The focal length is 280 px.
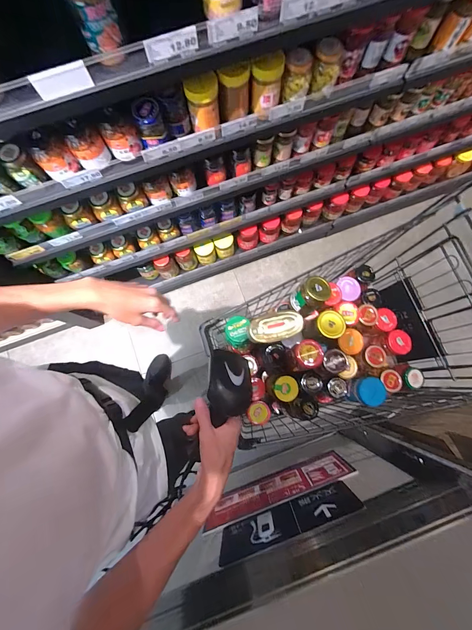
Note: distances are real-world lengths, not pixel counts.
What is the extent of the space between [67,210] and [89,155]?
0.691ft

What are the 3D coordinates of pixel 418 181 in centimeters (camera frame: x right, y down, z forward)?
(82.8, -60.4, 127.1)

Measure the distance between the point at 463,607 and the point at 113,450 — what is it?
45.0 centimetres

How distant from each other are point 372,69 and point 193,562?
3.868ft

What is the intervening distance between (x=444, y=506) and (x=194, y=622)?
43.2 centimetres

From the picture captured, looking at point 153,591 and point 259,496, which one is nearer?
point 153,591

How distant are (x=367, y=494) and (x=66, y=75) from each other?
0.949m

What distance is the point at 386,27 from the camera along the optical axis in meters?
0.596

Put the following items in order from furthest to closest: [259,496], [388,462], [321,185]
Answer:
[321,185]
[259,496]
[388,462]

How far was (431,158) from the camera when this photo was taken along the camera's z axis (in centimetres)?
111.9

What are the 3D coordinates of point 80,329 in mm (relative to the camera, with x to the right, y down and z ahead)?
(-797, 75, 1443)

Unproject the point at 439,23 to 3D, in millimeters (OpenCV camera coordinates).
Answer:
(453, -647, 624)

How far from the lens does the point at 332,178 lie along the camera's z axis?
1060mm

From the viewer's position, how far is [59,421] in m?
0.303

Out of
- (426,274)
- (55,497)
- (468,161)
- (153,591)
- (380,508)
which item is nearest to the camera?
(55,497)

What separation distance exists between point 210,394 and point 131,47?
0.577 meters

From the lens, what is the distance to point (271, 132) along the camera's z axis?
0.736 meters

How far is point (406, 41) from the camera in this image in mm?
634

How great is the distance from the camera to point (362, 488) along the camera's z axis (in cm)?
59.5

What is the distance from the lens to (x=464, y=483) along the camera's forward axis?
0.493 meters

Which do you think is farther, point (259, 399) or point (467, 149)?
point (467, 149)

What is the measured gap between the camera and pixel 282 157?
85.6 centimetres

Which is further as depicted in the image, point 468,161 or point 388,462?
point 468,161
